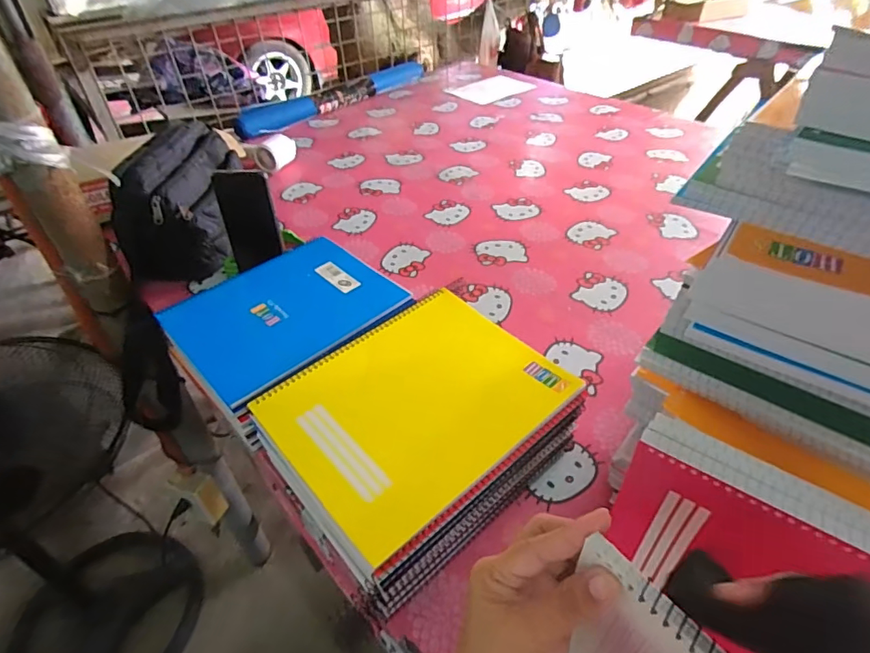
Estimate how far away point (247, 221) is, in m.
0.681
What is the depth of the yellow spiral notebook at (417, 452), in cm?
46.5
